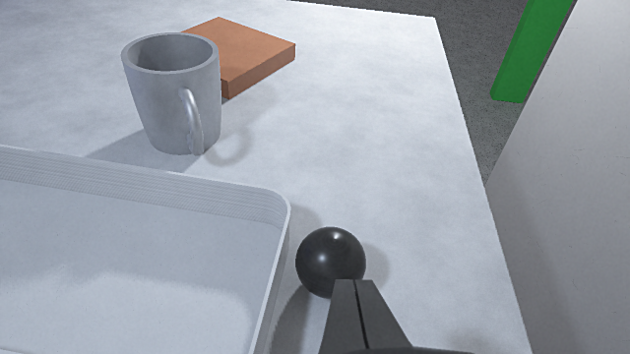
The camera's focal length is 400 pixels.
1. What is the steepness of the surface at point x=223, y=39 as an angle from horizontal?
0 deg
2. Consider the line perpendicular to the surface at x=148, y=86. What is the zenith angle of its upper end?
89 deg
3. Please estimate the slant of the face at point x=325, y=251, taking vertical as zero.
66 deg
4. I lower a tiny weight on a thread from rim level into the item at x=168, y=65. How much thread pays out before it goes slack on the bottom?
79 millimetres
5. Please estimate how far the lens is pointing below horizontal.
42 deg
